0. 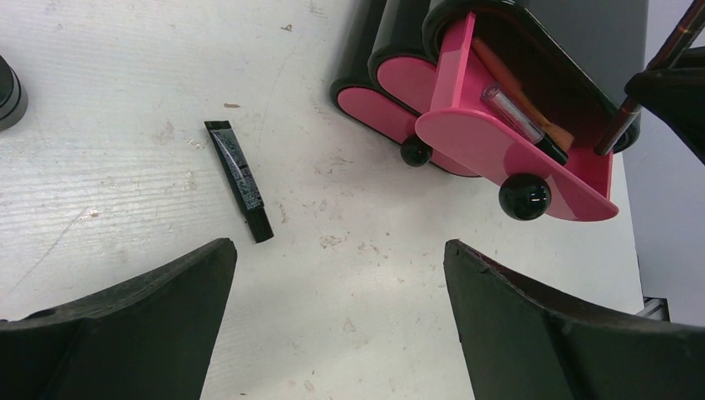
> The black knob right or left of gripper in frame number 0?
right
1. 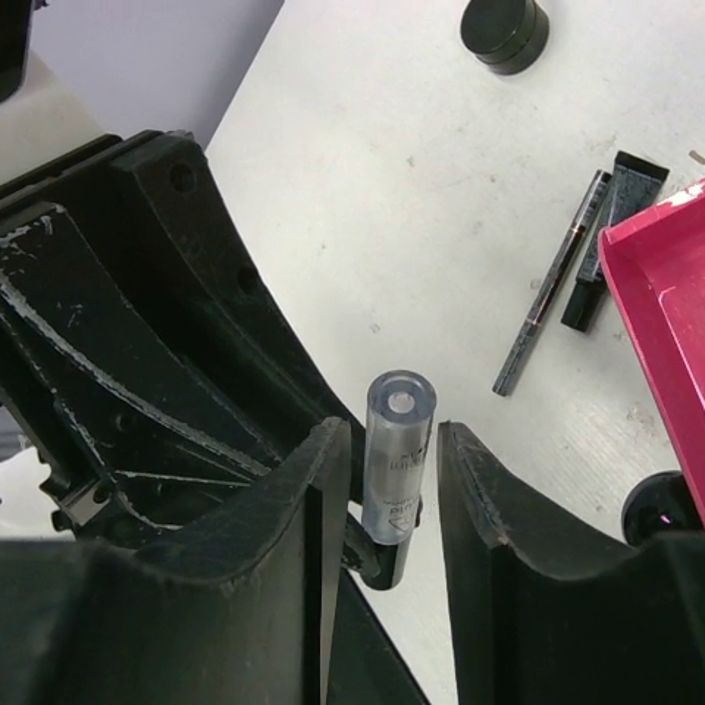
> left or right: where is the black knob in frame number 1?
right
